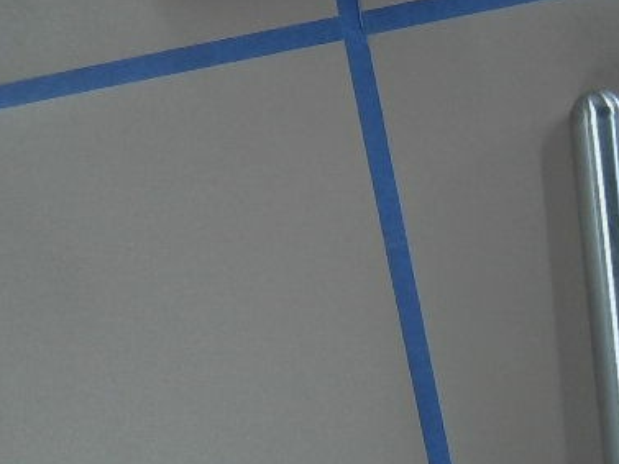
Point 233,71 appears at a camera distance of 33.0 centimetres.
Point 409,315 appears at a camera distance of 32.8 centimetres.
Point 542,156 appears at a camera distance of 31.8 centimetres.
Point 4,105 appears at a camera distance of 34.0 centimetres.
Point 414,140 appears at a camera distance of 32.4 centimetres.
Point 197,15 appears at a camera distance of 33.0 centimetres.
